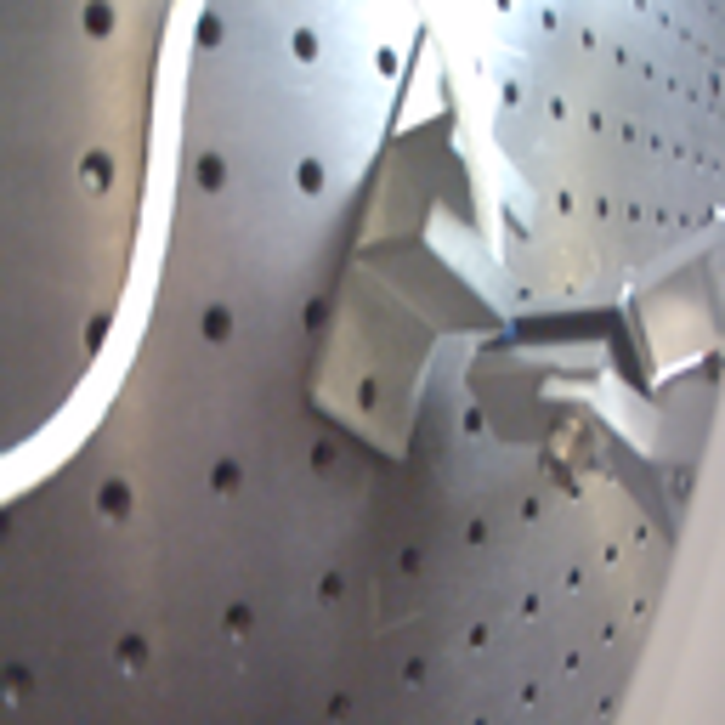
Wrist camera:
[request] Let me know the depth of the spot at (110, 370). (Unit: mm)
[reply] 105
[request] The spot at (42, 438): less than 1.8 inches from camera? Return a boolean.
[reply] False
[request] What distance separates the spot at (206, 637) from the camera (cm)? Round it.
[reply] 12
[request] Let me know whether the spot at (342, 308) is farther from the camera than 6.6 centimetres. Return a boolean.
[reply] True
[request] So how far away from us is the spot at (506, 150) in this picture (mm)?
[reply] 176
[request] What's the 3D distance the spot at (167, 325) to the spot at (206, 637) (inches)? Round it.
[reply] 2
